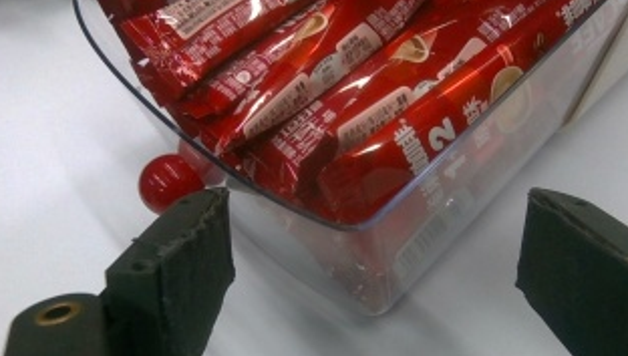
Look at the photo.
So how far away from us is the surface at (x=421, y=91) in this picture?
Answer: 10.5 centimetres
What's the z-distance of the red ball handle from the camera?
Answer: 11.7 centimetres
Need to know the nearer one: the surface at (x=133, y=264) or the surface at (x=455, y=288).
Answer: the surface at (x=133, y=264)
